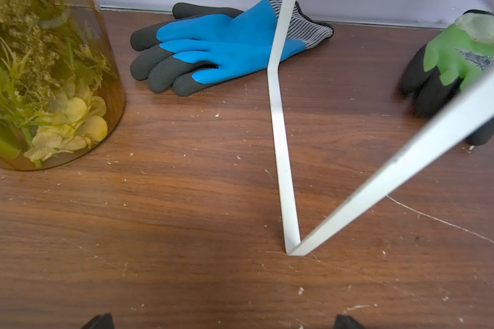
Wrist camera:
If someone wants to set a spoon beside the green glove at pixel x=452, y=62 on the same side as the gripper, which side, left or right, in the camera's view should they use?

left

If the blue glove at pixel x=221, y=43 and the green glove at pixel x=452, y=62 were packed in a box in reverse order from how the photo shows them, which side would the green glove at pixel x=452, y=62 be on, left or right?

left

